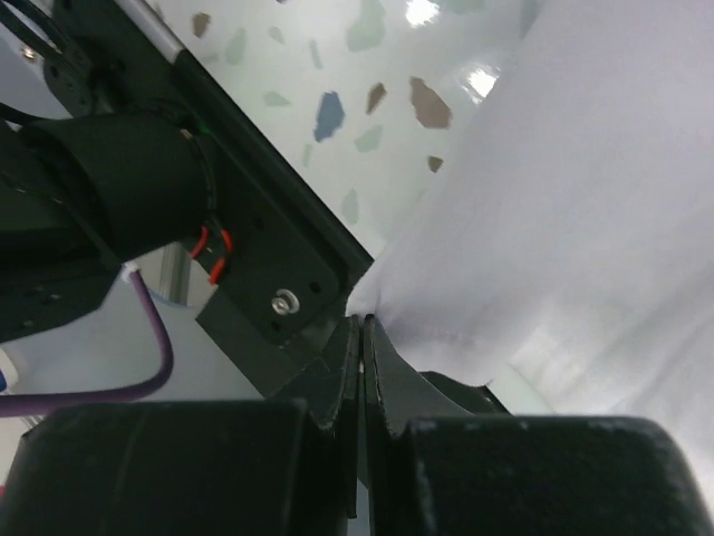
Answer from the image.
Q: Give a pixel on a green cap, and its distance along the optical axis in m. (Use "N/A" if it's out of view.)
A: N/A
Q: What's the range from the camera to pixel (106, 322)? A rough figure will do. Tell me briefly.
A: Looks like 0.34 m.
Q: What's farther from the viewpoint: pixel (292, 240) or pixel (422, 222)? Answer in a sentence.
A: The farther one is pixel (292, 240).
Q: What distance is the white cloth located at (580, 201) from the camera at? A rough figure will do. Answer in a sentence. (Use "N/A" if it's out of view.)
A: The depth is 0.15 m.
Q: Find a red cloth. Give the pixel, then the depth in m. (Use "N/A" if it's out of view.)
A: N/A
